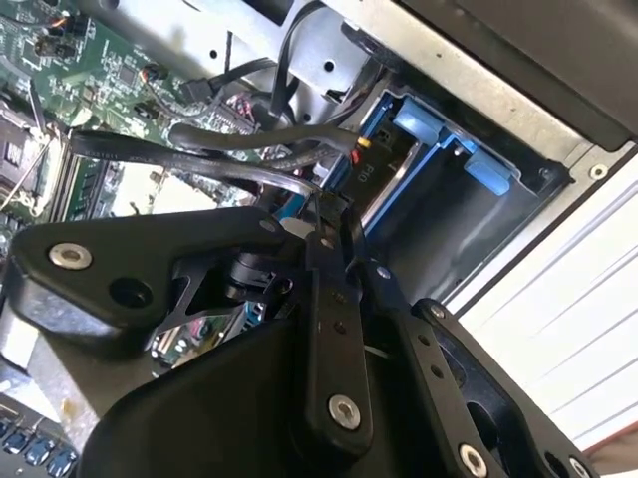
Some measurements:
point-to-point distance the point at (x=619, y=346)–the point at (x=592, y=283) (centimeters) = 6.8
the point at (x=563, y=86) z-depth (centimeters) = 11.2
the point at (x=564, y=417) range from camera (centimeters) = 37.3
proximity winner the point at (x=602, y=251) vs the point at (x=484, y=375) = point at (x=484, y=375)
